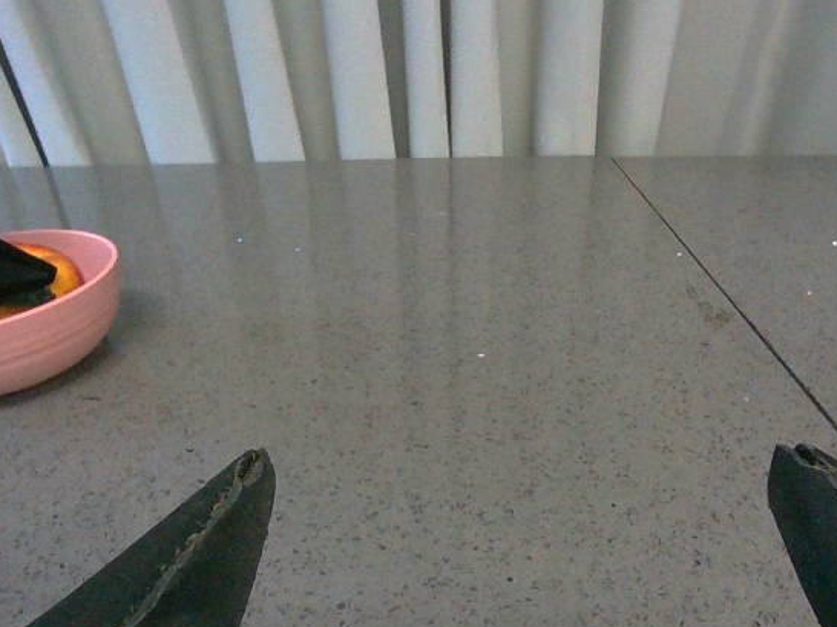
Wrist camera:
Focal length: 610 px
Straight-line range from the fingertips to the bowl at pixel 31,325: 27.9 centimetres.
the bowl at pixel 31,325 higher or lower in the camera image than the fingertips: Higher.
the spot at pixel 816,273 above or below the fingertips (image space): Above.
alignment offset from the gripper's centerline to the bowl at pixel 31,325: 20.8 centimetres to the left / 7.4 centimetres down.
